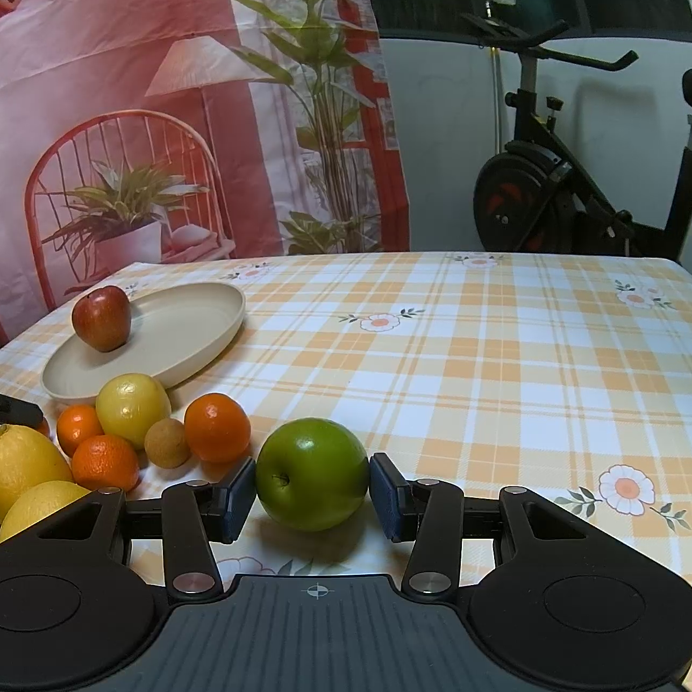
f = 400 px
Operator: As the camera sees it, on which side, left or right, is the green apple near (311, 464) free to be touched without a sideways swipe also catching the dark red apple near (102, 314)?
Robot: right
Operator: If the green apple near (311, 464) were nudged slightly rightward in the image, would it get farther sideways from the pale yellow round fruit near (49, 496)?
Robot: yes
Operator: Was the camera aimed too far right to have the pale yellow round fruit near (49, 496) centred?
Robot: yes
